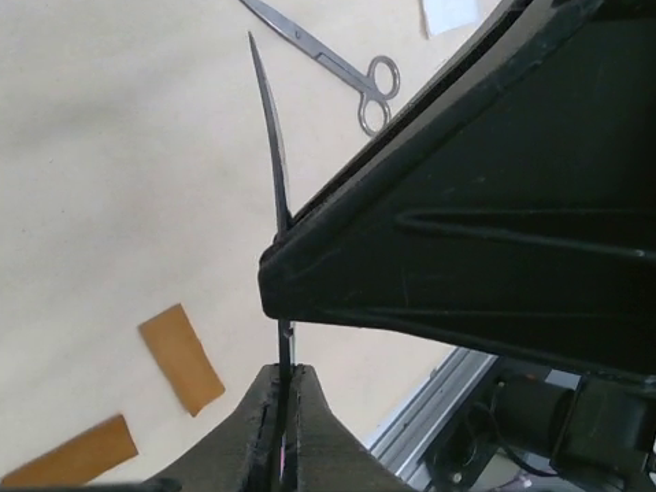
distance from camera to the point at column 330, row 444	8.7 centimetres
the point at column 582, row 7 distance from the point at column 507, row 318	5.3 centimetres
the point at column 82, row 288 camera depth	23.3 centimetres
